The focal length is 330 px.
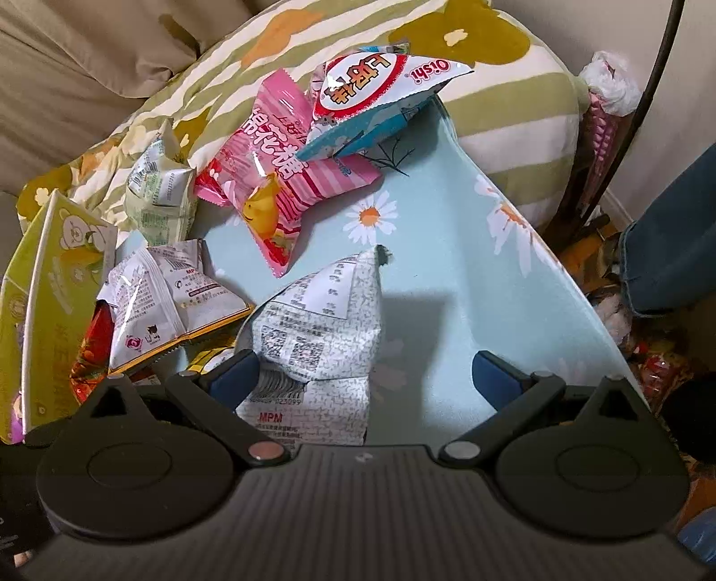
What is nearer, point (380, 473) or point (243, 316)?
point (380, 473)

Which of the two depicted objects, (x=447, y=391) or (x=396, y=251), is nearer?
(x=447, y=391)

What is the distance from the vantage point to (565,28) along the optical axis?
506mm

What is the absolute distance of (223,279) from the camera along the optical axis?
26.3 cm

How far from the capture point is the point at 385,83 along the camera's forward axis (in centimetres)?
17.7

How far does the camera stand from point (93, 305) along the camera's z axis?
29.2 cm

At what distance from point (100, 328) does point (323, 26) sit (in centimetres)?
82.9

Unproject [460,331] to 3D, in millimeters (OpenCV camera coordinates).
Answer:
(54, 30, 178)

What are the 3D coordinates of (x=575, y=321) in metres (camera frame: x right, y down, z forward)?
(0.087, 0.018, 0.115)

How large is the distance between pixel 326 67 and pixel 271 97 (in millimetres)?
51

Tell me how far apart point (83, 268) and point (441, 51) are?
2.155 ft

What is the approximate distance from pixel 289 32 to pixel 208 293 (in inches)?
32.94

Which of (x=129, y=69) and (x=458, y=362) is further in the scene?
(x=129, y=69)

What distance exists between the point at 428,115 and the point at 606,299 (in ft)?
1.63

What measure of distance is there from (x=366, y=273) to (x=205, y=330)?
149 mm

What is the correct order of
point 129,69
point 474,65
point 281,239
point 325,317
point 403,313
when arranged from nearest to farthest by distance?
point 325,317
point 403,313
point 281,239
point 474,65
point 129,69

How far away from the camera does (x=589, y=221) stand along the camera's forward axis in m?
0.82

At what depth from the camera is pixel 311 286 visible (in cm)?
12.9

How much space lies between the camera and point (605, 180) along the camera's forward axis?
53.9 cm

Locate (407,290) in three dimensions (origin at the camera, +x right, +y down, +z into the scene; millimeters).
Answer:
(27, 8, 200)

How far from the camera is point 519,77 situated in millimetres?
421

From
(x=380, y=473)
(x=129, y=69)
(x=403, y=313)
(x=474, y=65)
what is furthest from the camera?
(x=129, y=69)

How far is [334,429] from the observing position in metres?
0.11
